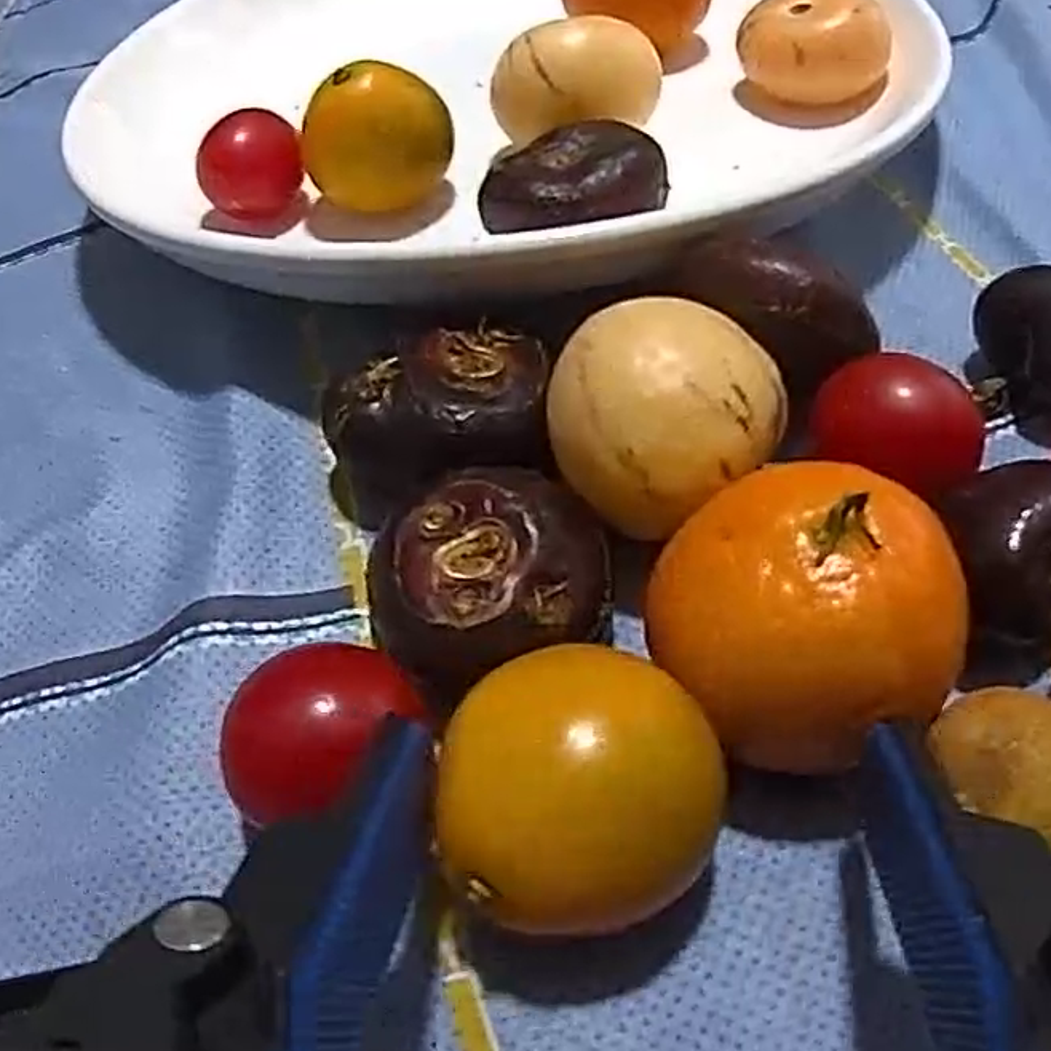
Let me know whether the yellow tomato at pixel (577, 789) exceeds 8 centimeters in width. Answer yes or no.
No.
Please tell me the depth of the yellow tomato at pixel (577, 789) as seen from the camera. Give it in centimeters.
About 10.8 centimeters from the camera.
